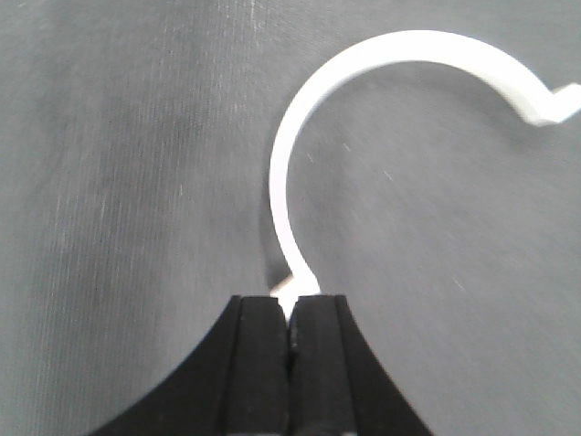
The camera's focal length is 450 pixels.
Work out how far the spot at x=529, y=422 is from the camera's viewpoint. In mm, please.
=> That's 247 mm.
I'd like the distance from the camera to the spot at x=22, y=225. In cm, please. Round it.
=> The spot at x=22, y=225 sits about 24 cm away.
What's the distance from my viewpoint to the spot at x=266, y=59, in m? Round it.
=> Approximately 0.24 m.
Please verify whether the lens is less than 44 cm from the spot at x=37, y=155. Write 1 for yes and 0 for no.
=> 1
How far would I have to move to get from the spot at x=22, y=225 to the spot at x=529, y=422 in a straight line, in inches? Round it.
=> Approximately 11 in.
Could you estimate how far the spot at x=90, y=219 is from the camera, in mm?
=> 243 mm, roughly.
